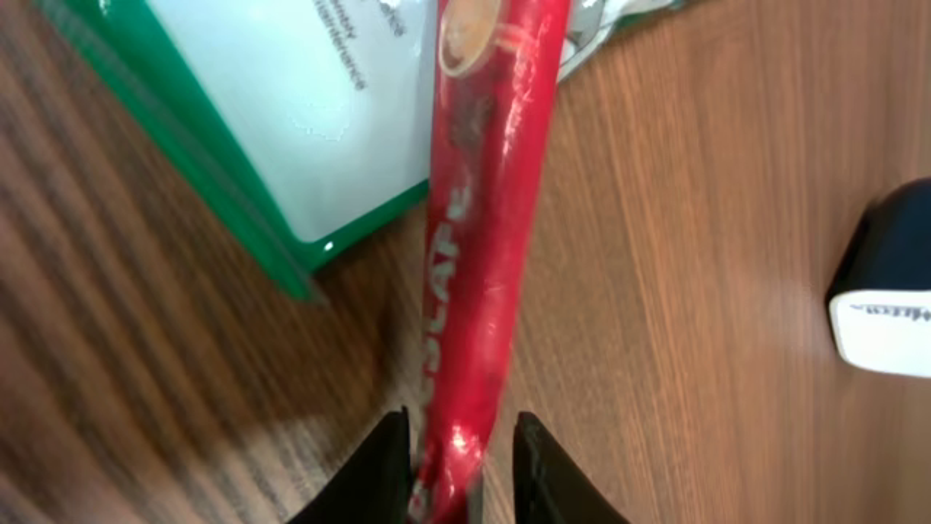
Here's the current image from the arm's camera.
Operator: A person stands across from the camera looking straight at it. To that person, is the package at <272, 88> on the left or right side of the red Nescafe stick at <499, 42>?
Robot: right
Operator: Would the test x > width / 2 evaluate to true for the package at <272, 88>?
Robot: no
